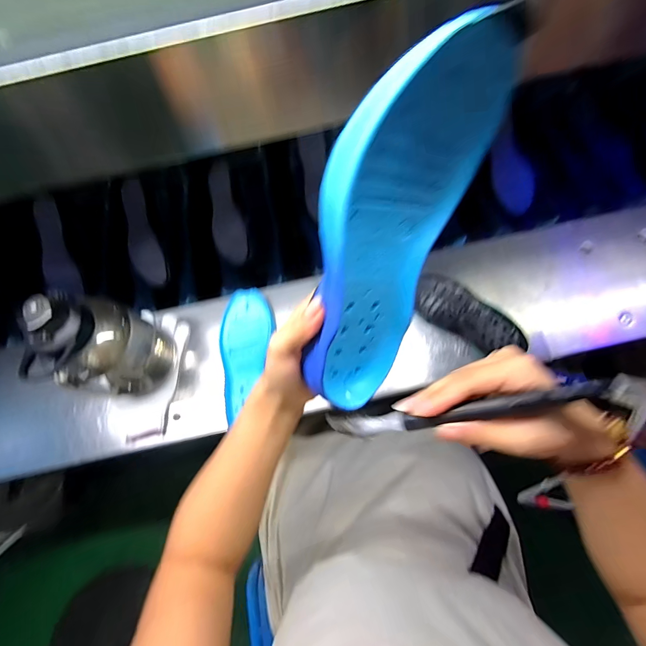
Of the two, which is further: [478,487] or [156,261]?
[156,261]

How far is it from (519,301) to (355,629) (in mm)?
517

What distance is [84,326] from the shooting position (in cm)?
42.5

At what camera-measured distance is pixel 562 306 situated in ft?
1.817

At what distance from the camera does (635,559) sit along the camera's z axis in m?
0.238

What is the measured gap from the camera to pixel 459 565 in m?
0.333

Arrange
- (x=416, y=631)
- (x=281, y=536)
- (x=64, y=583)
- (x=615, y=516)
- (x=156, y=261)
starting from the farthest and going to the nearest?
(x=64, y=583) > (x=156, y=261) > (x=281, y=536) > (x=615, y=516) > (x=416, y=631)

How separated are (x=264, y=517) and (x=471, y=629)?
360mm

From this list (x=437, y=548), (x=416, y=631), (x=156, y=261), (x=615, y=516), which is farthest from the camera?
(x=156, y=261)

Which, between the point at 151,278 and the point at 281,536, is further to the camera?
the point at 151,278

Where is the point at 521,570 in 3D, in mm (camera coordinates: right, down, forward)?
(251, 312, 410)

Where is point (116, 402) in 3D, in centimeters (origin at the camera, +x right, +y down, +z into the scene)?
(-34.1, 13.1, 55.0)

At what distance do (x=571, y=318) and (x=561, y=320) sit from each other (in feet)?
0.059

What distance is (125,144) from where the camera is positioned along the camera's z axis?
87.1cm

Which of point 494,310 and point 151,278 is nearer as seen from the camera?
point 494,310

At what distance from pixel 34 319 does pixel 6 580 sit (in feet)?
3.243

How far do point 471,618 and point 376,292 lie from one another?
236 mm

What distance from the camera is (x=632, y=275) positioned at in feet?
1.881

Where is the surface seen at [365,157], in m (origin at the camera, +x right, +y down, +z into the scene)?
(0.023, -0.091, 0.178)

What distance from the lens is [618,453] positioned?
21.6 centimetres

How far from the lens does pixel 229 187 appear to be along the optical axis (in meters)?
0.679

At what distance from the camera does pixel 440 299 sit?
1.826 ft

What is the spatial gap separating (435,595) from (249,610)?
438 mm
